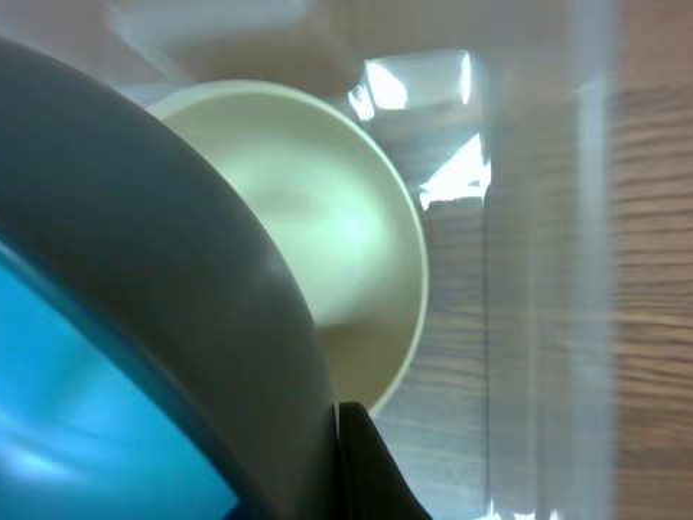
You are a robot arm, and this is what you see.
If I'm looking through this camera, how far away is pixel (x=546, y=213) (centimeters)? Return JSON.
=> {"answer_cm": 26.2}
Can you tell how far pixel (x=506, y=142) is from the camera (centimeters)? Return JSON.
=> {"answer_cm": 26.3}
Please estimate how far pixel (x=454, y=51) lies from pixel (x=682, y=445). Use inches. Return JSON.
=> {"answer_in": 9.8}
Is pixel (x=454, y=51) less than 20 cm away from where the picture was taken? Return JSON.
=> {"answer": false}
